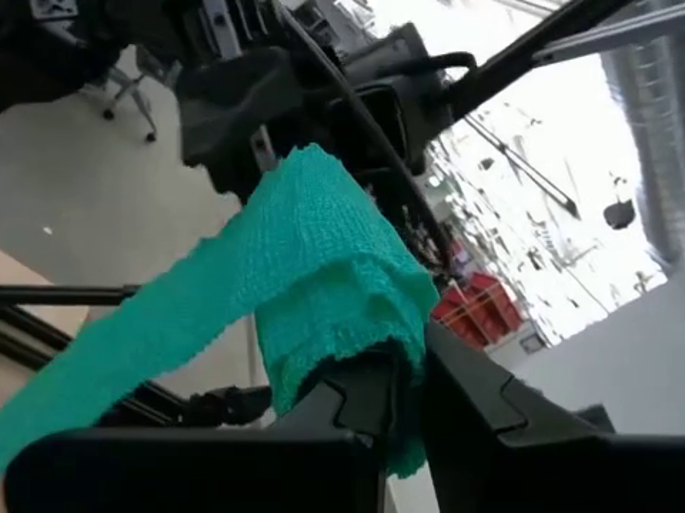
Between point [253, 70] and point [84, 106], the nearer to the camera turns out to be point [253, 70].
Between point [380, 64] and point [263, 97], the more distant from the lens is point [380, 64].
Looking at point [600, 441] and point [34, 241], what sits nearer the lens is point [600, 441].
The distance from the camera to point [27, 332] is 693 millimetres.
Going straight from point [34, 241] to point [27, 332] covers 1480 millimetres.
